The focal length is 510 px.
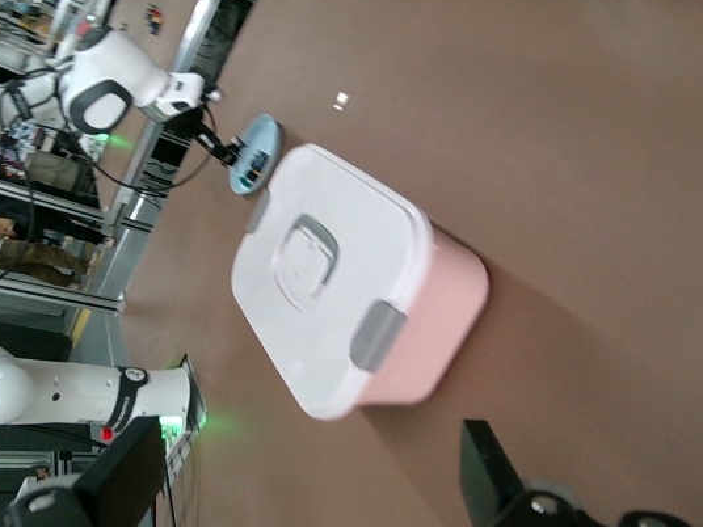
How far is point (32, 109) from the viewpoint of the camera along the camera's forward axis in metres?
0.775

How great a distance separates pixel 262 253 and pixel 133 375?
0.531 metres

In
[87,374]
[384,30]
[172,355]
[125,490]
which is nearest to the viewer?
[125,490]

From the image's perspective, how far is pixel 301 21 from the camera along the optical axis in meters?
1.140

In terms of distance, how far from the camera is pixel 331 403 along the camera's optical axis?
49.0 cm

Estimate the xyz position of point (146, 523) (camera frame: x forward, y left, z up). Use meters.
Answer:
(1.062, 0.426, -0.540)

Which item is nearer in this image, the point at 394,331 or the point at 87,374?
the point at 394,331

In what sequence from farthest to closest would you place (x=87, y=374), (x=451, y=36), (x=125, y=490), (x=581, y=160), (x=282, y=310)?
1. (x=87, y=374)
2. (x=451, y=36)
3. (x=282, y=310)
4. (x=581, y=160)
5. (x=125, y=490)

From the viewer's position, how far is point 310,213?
1.980 ft

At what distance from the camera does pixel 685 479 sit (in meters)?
0.391

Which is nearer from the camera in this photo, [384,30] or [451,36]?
[451,36]

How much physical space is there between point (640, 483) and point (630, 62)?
0.398 meters

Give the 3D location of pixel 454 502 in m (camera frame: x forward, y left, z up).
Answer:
(0.535, -0.107, -0.249)

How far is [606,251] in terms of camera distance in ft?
1.573

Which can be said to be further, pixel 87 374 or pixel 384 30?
pixel 87 374

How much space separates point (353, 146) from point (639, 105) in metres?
0.457

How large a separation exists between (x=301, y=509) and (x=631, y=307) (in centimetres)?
51.3

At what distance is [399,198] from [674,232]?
244 millimetres

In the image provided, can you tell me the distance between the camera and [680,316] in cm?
41.9

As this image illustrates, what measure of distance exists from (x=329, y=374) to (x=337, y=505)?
0.259 m

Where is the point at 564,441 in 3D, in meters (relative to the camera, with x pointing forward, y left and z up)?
(0.465, -0.194, -0.162)

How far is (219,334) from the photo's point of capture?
40.92 inches

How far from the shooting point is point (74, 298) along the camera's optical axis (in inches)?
61.75
